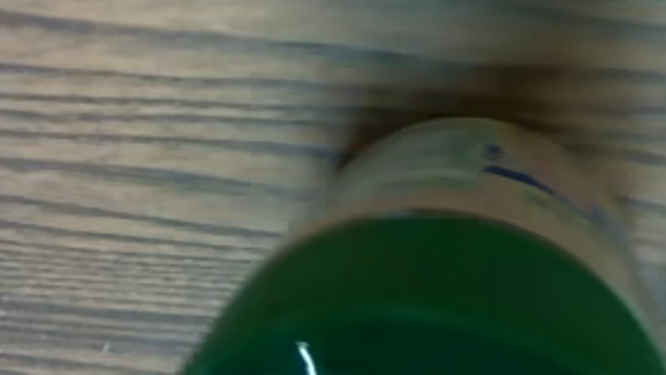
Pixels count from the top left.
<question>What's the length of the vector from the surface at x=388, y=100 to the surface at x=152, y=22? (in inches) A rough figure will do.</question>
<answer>approx. 2 in</answer>
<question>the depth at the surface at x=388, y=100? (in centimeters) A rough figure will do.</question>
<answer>approx. 15 cm</answer>
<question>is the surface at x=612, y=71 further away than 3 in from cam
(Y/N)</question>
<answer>Y</answer>
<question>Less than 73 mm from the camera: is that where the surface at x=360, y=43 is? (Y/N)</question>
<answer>N</answer>
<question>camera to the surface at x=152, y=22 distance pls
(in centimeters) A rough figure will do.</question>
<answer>approx. 16 cm</answer>
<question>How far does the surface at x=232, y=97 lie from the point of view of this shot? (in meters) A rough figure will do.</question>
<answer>approx. 0.16 m</answer>
